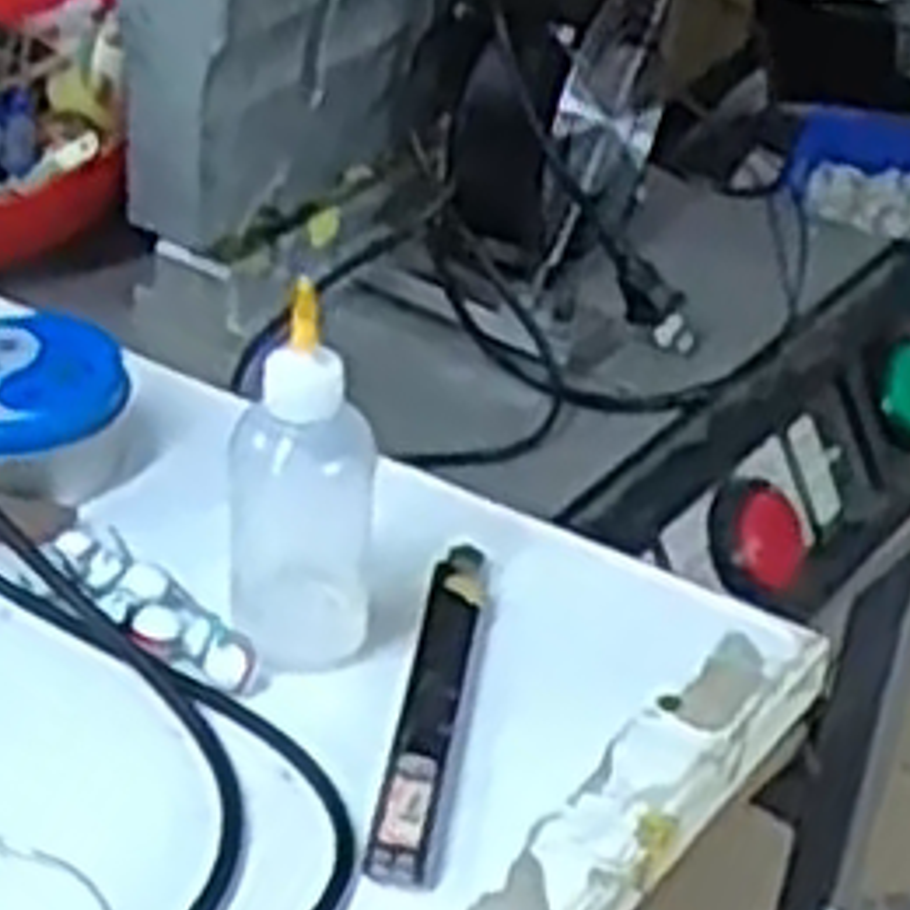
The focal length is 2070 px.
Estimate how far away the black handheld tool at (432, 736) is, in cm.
54.6
